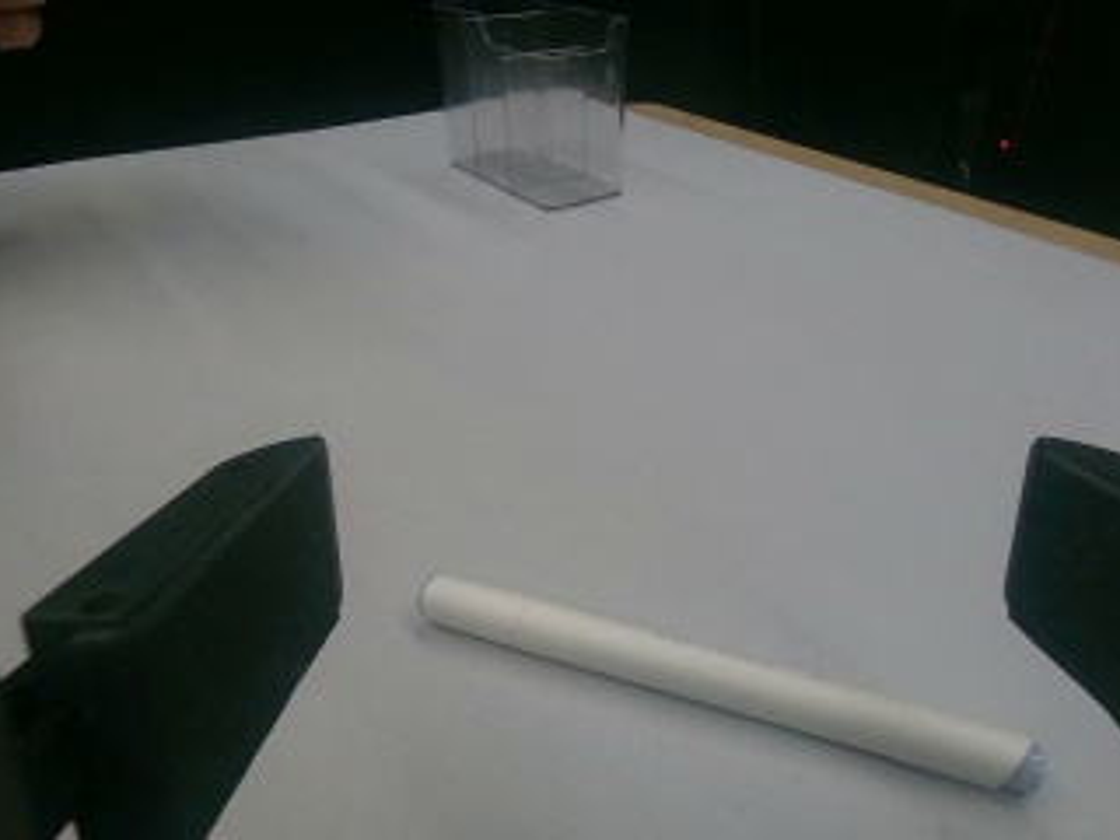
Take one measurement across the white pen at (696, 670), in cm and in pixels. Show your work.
True span ≈ 14.4 cm
Endpoints: (422, 591), (1040, 771)
Span in the image = sqrt((1040 - 422)^2 + (771 - 591)^2) = 644 px
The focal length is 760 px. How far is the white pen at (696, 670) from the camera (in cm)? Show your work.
Distance from the camera = focal length * true span / span in the image = 760 * 14.4 / 644 = 17.0 cm
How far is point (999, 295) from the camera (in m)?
0.371
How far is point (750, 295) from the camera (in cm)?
36.7
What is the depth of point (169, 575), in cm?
6.2
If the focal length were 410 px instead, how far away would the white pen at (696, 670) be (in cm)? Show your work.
Distance from the camera = focal length * true span / span in the image = 410 * 14.4 / 644 = 9.2 cm
